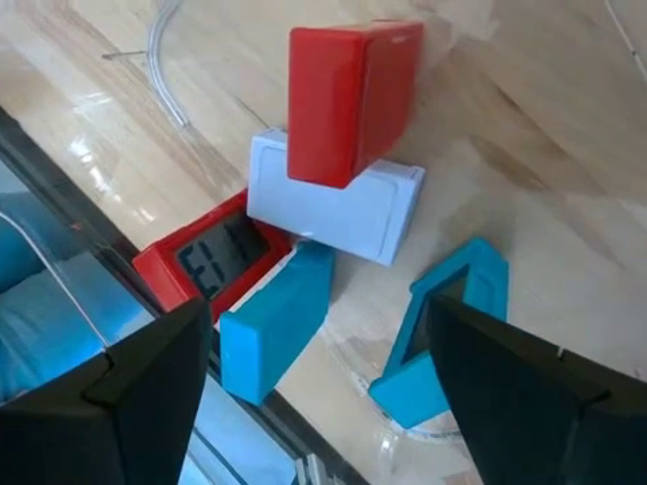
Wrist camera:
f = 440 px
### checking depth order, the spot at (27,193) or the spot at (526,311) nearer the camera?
The spot at (526,311)

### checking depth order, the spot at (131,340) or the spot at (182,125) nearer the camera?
The spot at (131,340)

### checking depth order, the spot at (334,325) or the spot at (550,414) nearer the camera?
The spot at (550,414)

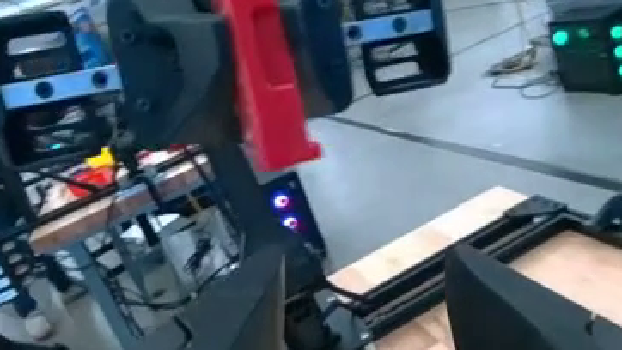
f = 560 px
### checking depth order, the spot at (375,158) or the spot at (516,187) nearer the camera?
The spot at (516,187)

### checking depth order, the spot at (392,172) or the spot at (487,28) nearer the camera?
The spot at (392,172)

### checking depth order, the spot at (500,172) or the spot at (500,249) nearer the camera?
The spot at (500,249)

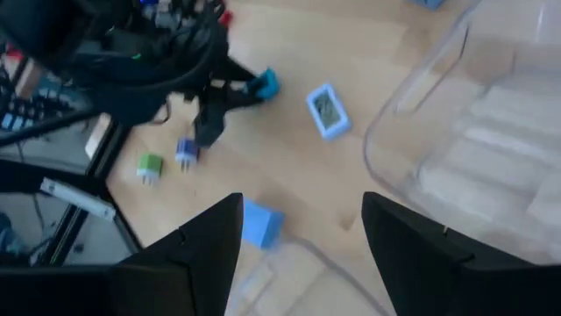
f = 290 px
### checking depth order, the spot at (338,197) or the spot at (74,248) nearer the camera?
The spot at (338,197)

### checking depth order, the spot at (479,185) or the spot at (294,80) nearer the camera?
The spot at (479,185)

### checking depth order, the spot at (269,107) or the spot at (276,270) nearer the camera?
The spot at (276,270)

